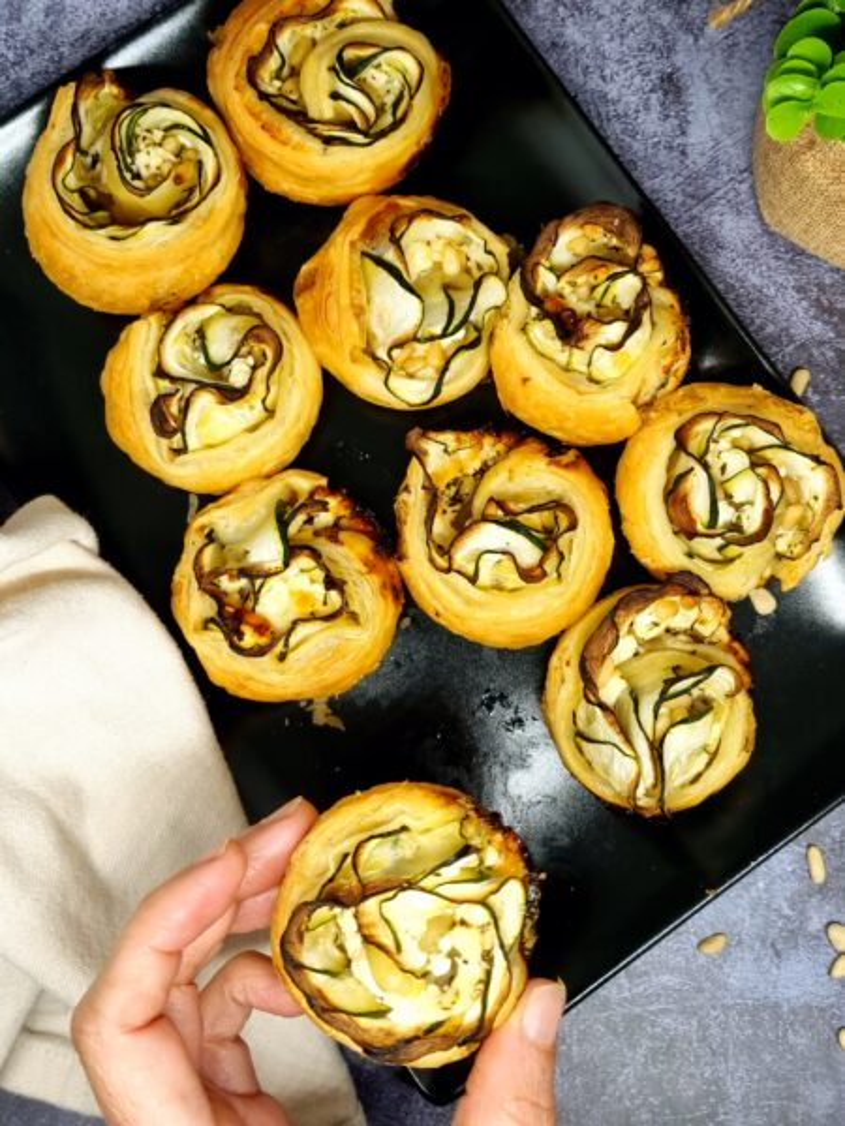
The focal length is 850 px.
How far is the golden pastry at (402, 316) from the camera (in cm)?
27.2
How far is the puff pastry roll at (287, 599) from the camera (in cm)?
25.9
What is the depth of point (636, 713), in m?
0.235
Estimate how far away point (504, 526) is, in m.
0.241
